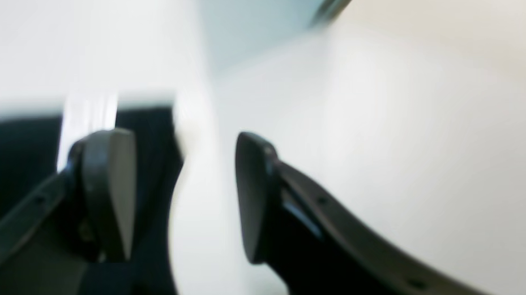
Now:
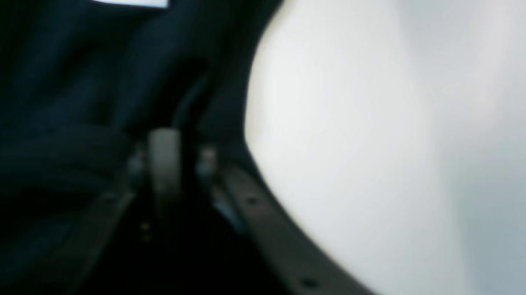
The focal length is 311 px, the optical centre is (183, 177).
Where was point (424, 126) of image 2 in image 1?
[217, 204]
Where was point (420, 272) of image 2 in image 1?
[214, 280]
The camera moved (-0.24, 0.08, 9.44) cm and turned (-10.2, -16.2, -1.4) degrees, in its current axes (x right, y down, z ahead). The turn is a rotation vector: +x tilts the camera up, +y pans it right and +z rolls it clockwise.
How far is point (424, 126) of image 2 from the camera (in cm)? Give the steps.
Match in image 1: (217, 204)
Lens distortion: small
Without the rotation = (217, 204) rotated by (10.2, 16.2, 1.4) degrees = (312, 150)
Parallax in x = 312 − 424 = -112 px
Pixels from centre = 312 − 183 = 129 px
Depth = (focal length × move right − pixels from centre × move ahead) ÷ parallax = (311 × (-0.24) − 129 × 9.44) ÷ (-112) = (-74.64 − 1217.76) ÷ (-112) = -1292.4 ÷ (-112) = 11.5 cm
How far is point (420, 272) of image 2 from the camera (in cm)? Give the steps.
Match in image 1: (214, 280)
Lens distortion: small
Without the rotation = (214, 280) rotated by (10.2, 16.2, 1.4) degrees = (303, 228)
Parallax in x = 303 − 420 = -117 px
Pixels from centre = 303 − 183 = 120 px
Depth = (focal length × move right − pixels from centre × move ahead) ÷ parallax = (311 × (-0.24) − 120 × 9.44) ÷ (-117) = (-74.64 − 1132.8) ÷ (-117) = -1207.44 ÷ (-117) = 10.3 cm
